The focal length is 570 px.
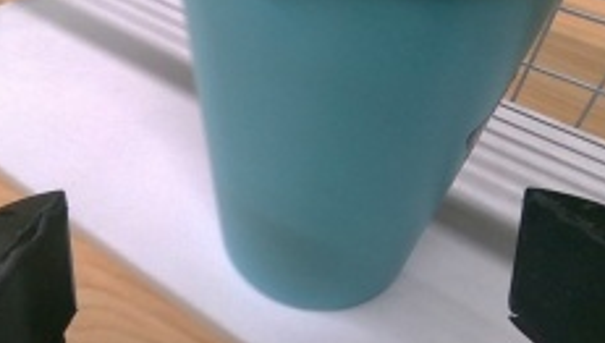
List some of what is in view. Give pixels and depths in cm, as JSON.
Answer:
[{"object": "teal cup", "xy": [357, 111], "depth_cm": 11.0}]

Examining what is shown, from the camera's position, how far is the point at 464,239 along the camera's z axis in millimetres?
199

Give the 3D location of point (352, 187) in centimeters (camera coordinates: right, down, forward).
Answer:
(1.1, 0.3, 12.8)

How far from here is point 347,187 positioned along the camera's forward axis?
0.128 meters

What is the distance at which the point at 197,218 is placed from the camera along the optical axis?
0.636ft

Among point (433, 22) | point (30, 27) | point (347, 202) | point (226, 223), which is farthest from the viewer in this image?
point (30, 27)

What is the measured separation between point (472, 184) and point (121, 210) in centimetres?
12.8

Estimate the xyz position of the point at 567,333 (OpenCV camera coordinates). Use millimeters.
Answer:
(38, 24, 87)

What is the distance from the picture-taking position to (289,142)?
0.396ft

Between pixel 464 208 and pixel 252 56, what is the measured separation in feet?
0.413

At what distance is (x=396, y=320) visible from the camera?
174 mm

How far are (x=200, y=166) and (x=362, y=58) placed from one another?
0.401 ft

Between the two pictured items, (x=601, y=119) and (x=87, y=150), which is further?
(x=601, y=119)

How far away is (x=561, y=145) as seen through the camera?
0.780 ft

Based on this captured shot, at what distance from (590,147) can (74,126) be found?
20.6 cm

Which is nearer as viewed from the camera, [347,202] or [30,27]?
[347,202]

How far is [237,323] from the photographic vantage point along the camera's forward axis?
167 mm

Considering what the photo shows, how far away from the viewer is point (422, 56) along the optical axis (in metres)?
0.101
